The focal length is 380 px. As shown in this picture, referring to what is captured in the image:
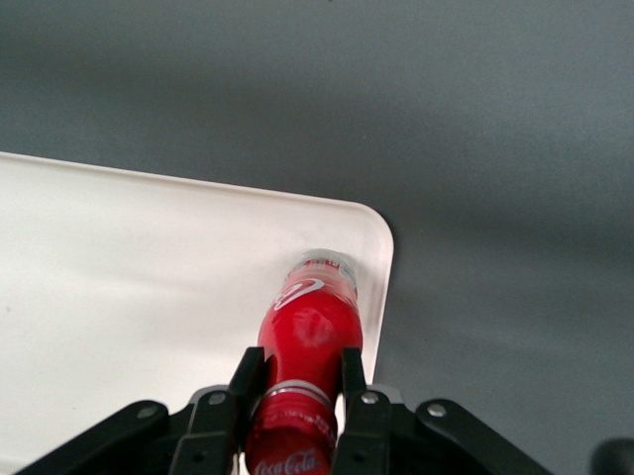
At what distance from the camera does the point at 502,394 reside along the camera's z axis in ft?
1.042

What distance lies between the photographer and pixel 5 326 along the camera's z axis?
319 millimetres

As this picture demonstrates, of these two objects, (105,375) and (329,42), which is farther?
(105,375)

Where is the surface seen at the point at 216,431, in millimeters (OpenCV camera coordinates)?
(-26, 47, 93)

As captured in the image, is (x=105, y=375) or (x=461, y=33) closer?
(x=461, y=33)

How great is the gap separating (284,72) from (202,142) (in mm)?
85

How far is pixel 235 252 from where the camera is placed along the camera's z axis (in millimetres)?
310

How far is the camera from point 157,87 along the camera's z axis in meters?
0.301

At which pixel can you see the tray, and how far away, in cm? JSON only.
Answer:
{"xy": [129, 277], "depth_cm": 31.4}

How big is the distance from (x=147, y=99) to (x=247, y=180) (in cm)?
10.2

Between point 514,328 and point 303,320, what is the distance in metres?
0.232

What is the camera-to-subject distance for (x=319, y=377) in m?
0.133

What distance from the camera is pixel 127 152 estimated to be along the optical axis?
0.306m

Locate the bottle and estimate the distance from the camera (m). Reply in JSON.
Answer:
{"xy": [310, 332], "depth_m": 0.150}

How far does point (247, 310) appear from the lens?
1.031ft

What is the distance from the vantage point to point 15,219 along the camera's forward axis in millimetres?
311

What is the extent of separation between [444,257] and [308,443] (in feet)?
0.750

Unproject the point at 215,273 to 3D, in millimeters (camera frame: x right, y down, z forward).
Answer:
(-87, 29, 312)
